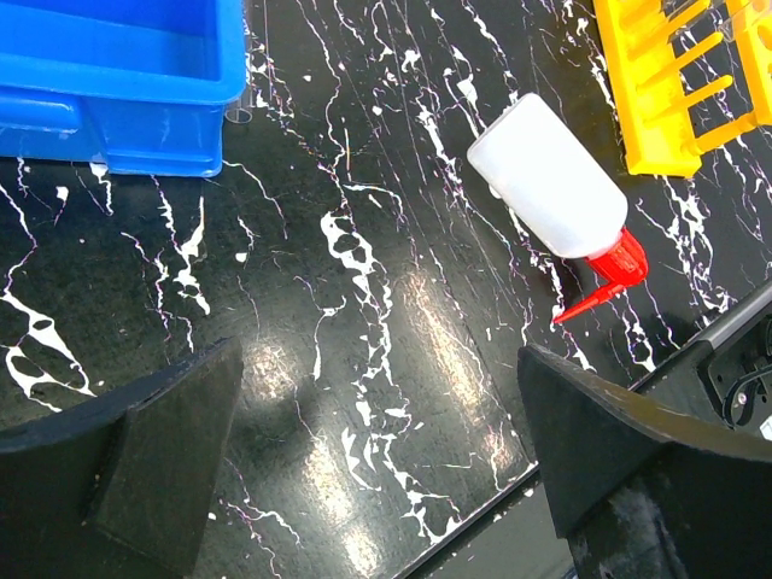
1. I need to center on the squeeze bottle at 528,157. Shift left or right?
right
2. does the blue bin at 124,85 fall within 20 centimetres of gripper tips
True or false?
true
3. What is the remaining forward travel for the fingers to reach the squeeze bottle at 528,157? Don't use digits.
seventeen centimetres
